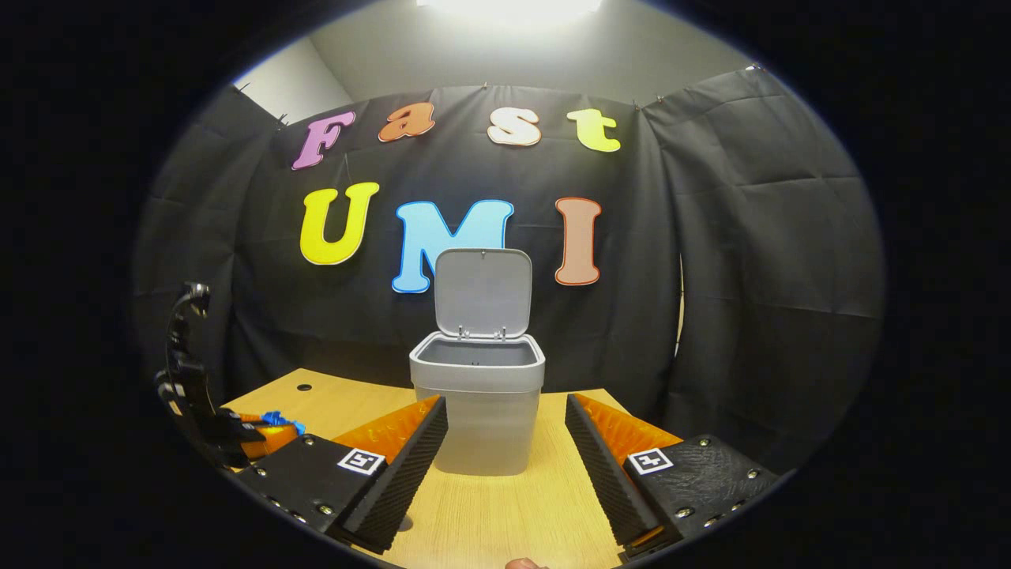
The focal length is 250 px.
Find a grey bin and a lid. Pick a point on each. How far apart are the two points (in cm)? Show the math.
Grey bin: at (479, 358), depth ≈ 49.4 cm
Lid: at (482, 275), depth ≈ 46.8 cm
Offset in the image plane ≈ 19.0 cm
Depth offset = 49.4 − 46.8 = 2.6 cm
Straight-line distance = √(offset in the image plane² + depth offset²) = √(19.0² + 2.6²) = 19.2 cm
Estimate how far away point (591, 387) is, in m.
0.79
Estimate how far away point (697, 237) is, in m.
0.58
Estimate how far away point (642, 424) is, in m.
0.10
